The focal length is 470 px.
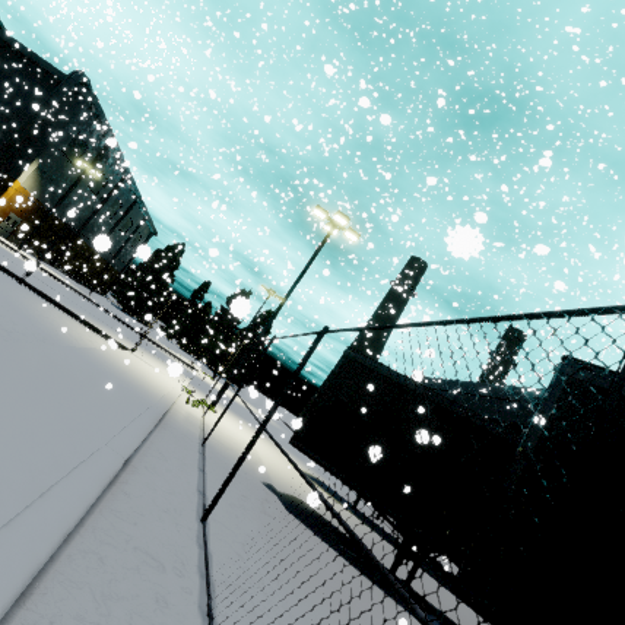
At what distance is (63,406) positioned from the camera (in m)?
6.55

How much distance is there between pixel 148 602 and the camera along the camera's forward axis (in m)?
3.78

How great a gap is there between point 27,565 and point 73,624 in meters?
0.49

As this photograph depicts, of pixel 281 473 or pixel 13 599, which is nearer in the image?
pixel 13 599

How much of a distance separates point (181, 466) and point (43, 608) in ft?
17.7

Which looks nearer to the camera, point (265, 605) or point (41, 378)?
point (265, 605)

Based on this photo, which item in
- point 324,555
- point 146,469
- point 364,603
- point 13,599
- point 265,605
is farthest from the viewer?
point 324,555

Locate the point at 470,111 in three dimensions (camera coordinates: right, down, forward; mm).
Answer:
(2332, -2977, 6768)

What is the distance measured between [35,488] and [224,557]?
98.6 inches

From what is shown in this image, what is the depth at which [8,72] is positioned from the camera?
42.1m

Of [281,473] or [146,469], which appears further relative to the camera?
[281,473]

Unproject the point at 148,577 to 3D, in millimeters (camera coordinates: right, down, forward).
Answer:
(-1416, 2262, 4136)

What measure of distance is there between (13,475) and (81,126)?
50768mm

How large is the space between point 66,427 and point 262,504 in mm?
4995

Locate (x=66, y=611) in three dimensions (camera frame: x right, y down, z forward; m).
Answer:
(-1.59, 1.91, 3.11)

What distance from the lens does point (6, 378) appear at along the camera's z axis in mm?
6100

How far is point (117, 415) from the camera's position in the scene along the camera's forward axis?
8.06m

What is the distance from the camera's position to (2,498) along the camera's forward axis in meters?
3.51

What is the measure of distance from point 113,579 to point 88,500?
31.1 inches

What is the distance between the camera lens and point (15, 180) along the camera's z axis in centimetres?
4102

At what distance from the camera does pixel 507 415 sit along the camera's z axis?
31.1 meters

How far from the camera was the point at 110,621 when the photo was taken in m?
3.29

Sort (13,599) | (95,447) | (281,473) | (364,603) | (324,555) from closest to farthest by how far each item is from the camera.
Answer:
1. (13,599)
2. (95,447)
3. (364,603)
4. (324,555)
5. (281,473)
